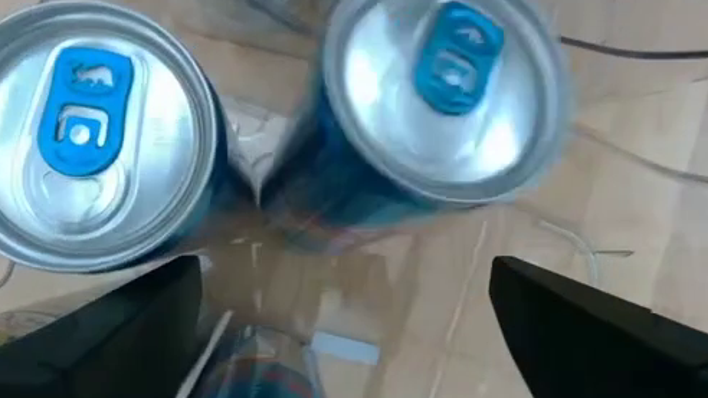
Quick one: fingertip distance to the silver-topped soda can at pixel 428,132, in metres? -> 0.043 m
